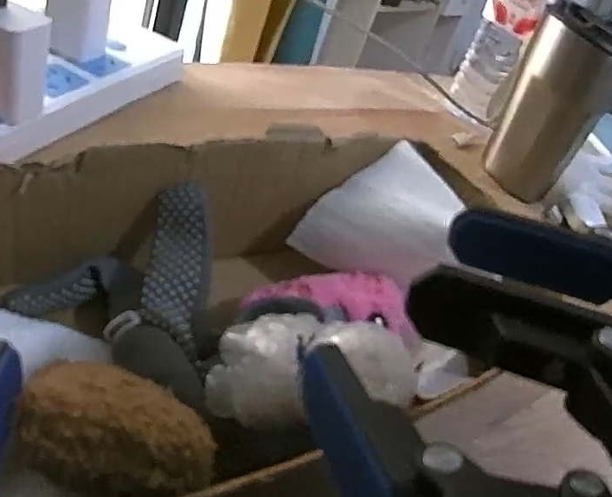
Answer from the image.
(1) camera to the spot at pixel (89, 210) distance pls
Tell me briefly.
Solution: Close to 196 millimetres.
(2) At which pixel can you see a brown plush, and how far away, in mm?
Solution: (114, 431), 114 millimetres
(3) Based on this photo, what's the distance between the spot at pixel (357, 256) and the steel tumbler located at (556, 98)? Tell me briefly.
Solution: Roughly 254 millimetres.
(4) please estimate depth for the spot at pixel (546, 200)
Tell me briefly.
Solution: I'd estimate 458 millimetres.
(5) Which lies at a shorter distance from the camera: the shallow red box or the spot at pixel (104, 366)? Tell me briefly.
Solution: There isn't a shallow red box in this view.
